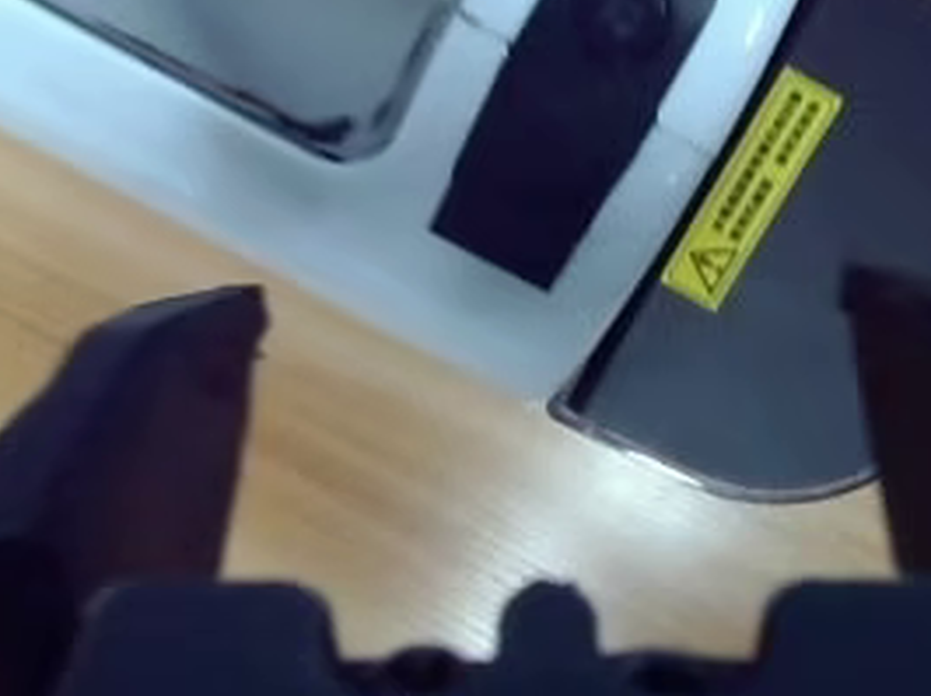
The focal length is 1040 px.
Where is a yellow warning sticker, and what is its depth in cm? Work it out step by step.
Pixel: (796, 113)
Endpoints: (688, 295), (816, 82)
Size in the image = √((816 - 688)² + (295 - 82)²) = 249 px
True size ≈ 4.5 cm
Depth = focal length · true size / size in the image = 1040 · 4.5 / 249 = 18.8 cm
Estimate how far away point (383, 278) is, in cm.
15.3
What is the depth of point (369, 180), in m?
0.143
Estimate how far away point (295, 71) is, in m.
0.138
